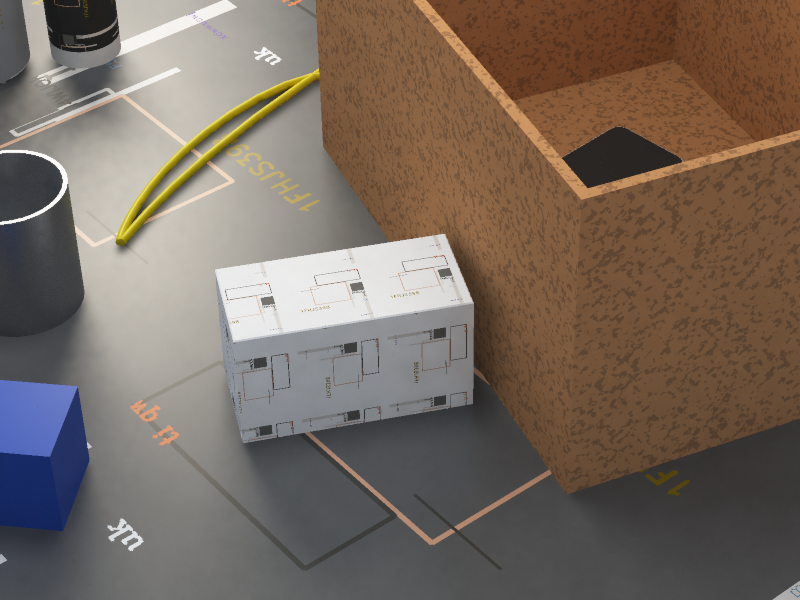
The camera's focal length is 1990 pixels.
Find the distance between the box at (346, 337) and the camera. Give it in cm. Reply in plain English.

The depth is 120 centimeters.

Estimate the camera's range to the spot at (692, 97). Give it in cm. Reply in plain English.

152 centimeters or so.

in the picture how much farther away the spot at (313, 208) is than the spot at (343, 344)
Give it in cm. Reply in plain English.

It's 22 centimeters farther away.

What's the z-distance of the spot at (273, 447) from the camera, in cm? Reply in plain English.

It's roughly 123 centimeters from the lens.

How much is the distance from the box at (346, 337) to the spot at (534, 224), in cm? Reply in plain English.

I'd say 15 centimeters.

